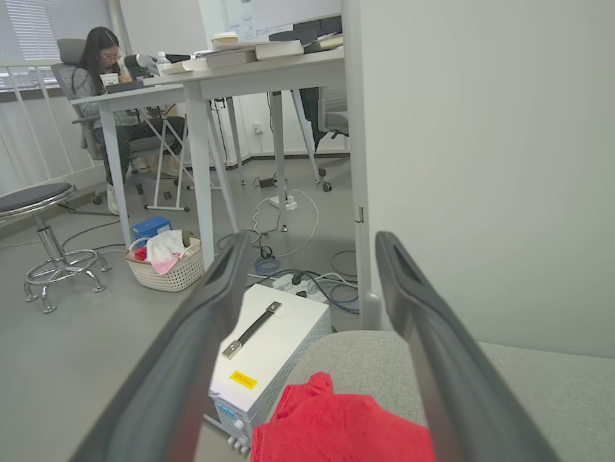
Query: How far is the laundry basket near [165, 269] from the point at [446, 351]?
Result: 50.2 inches
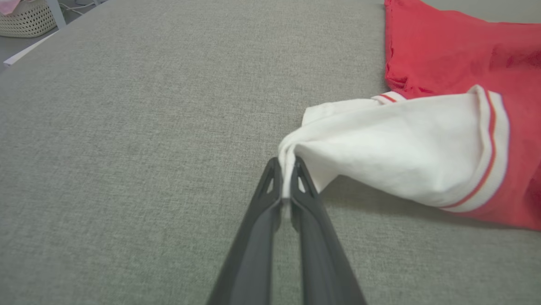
Query: How far is the point at [337, 83] from the white sleeve near [397, 147]?
Result: 4.0 inches
